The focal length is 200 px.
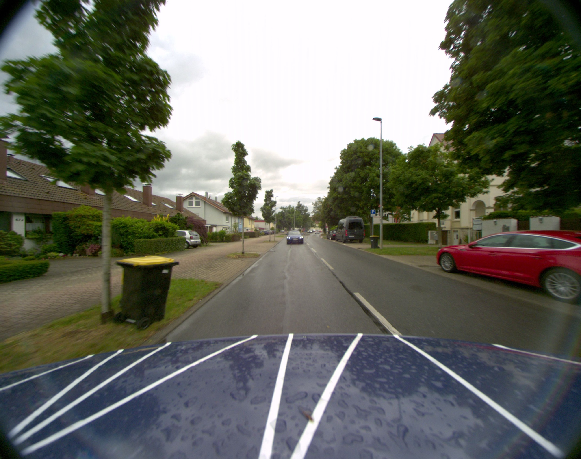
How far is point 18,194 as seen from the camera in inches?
401

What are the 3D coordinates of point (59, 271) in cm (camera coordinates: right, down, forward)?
(-850, 146, 746)

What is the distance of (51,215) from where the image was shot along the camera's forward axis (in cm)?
1090

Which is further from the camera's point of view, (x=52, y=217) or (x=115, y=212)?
(x=115, y=212)

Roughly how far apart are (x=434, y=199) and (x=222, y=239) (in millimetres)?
21011

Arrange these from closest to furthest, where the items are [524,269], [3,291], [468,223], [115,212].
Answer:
[524,269], [3,291], [115,212], [468,223]

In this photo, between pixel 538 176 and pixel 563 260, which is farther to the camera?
pixel 538 176

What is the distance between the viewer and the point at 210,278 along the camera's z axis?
6.91 meters

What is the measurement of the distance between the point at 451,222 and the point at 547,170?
26.6 meters

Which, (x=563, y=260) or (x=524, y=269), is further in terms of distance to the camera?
(x=524, y=269)

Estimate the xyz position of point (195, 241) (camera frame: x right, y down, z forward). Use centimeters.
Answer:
(-747, 74, 1579)

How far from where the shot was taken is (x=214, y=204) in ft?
125

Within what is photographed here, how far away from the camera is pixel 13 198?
31.3ft

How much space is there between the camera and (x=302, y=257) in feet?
38.6

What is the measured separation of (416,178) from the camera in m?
11.9

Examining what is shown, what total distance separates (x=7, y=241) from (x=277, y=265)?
1225 cm

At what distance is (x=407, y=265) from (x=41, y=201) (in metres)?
18.6

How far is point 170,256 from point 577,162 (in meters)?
15.4

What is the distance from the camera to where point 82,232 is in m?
10.6

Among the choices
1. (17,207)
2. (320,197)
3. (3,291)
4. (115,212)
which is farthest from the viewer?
(320,197)

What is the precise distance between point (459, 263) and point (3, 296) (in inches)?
470

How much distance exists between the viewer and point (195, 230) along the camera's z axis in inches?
736

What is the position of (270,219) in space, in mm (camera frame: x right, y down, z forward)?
(-2583, -1546, 25158)
